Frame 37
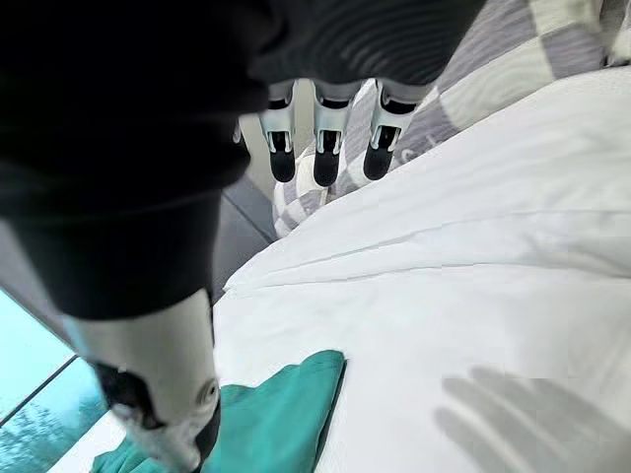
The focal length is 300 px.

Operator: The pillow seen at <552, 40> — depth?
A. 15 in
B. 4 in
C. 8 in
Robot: A.
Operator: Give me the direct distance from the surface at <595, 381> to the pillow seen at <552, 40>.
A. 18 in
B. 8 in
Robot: A.
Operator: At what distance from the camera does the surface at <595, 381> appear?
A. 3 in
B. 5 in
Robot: B.
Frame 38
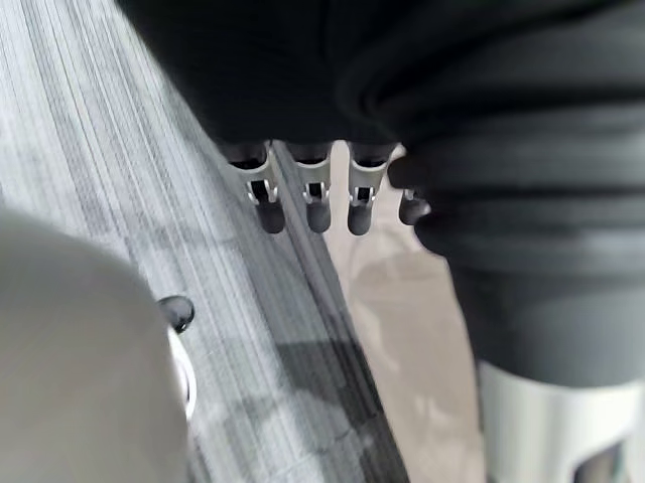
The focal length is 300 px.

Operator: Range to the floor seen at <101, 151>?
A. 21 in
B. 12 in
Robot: A.
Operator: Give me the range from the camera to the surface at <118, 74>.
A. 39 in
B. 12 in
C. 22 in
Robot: C.
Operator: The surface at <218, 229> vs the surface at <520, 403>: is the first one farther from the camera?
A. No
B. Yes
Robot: B.
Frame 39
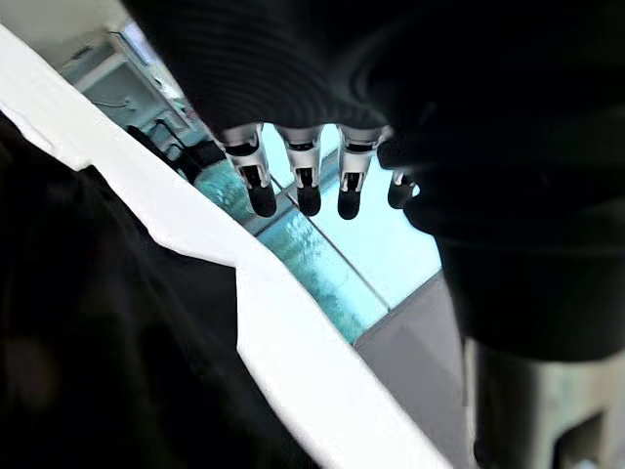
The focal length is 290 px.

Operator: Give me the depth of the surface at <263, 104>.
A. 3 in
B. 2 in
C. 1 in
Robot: A.
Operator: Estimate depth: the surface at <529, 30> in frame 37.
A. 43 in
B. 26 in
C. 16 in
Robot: C.
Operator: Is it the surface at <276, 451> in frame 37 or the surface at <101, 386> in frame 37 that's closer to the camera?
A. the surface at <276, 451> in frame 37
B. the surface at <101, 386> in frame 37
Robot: B.
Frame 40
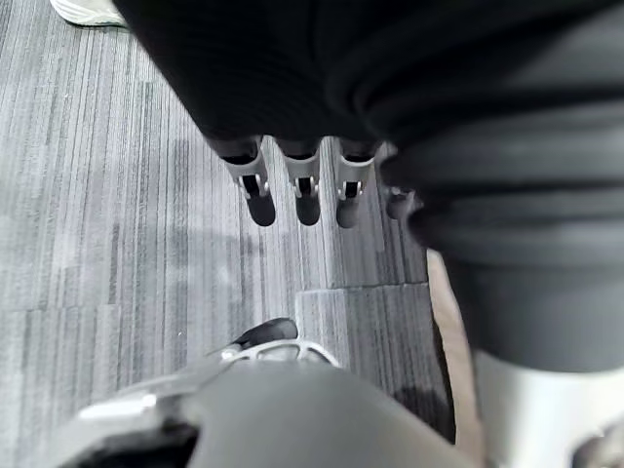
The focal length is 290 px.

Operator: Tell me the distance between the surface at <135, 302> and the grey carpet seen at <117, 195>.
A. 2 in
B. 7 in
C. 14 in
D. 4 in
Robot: B.
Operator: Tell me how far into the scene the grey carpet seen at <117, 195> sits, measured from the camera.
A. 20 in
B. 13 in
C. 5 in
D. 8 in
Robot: A.
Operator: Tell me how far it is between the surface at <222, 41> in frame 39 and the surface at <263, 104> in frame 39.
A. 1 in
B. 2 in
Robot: A.
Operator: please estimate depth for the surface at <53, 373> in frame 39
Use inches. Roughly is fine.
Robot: 5 in
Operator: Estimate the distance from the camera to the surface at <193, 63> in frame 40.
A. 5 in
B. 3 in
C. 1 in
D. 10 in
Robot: B.
